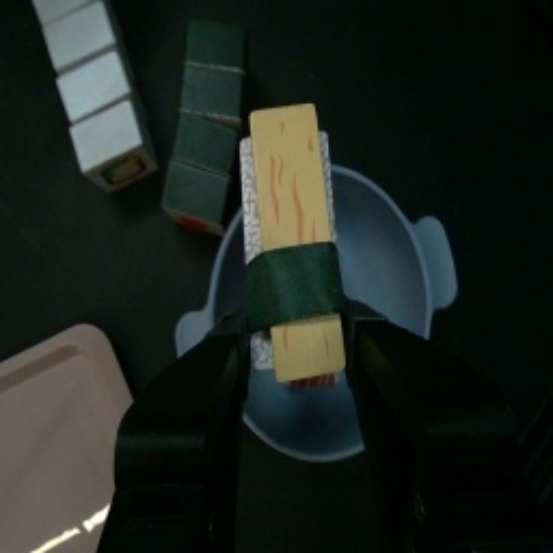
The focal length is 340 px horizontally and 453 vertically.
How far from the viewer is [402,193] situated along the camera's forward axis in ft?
0.811

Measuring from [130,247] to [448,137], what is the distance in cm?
23.7

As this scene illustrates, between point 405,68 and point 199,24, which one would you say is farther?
point 405,68

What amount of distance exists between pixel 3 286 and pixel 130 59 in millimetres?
141

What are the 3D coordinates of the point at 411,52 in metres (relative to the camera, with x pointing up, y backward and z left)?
(0.125, -0.254, -0.100)

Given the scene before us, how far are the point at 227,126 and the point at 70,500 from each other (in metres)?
0.202

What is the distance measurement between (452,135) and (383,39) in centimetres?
7.5

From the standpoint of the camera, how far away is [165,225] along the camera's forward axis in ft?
0.749

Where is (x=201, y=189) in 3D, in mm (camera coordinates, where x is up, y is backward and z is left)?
(37, -197, 44)

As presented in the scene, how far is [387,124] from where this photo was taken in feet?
0.818

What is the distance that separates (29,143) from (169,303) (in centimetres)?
12.4

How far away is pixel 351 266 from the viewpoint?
0.762ft

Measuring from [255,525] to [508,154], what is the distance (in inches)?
10.83

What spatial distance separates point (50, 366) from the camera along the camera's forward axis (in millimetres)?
216

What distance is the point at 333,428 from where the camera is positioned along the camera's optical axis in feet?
0.651

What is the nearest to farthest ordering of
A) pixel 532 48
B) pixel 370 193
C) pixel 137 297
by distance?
pixel 370 193, pixel 137 297, pixel 532 48

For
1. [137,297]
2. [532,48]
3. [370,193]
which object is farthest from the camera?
[532,48]

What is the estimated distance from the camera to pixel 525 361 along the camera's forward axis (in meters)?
0.248

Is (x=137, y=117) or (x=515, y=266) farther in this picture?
(x=515, y=266)

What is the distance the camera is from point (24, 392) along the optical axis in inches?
8.44

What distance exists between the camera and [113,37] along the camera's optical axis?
193mm

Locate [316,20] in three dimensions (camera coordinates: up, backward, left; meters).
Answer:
(0.140, -0.248, -0.028)

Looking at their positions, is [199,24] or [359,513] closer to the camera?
[199,24]
